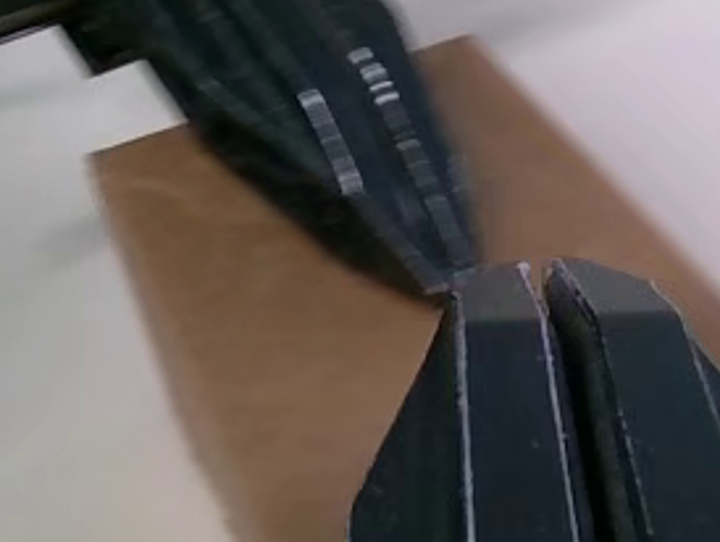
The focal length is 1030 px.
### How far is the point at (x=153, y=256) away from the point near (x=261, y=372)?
About 1.0 inches.

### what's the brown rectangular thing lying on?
a white surface

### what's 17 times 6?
102

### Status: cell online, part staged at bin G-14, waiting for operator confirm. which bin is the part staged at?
The part is staged at bin G-14.

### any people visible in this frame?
No, there are no people in view.

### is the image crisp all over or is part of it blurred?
partly blurred

